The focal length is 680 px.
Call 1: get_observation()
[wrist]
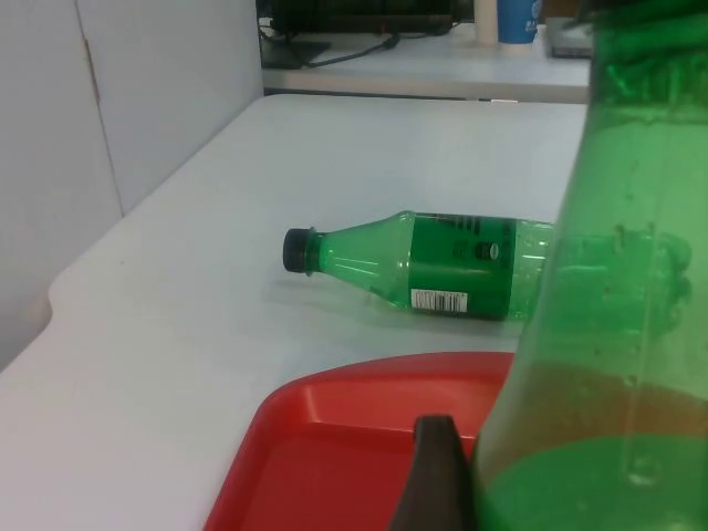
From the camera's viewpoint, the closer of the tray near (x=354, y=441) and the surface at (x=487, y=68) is the tray near (x=354, y=441).
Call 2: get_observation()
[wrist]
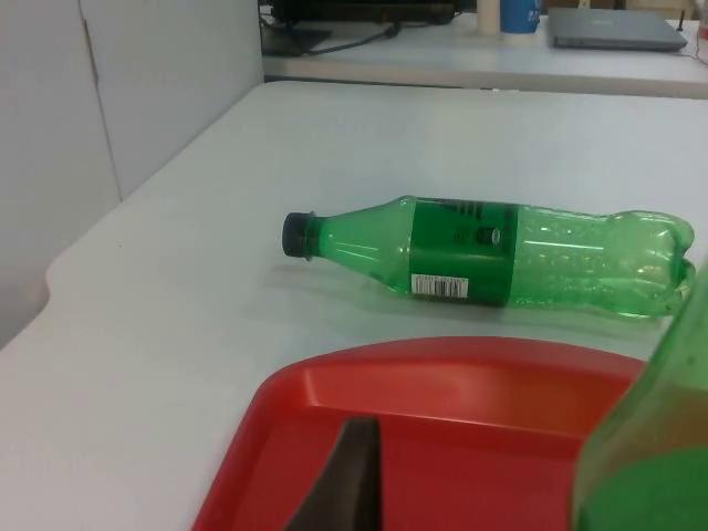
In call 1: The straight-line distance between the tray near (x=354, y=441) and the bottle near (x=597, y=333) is 0.258m.
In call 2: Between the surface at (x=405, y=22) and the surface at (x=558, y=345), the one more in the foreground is the surface at (x=558, y=345).
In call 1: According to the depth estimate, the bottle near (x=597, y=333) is 0.080m from the camera.
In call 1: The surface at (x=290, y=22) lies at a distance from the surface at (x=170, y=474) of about 1.155m.
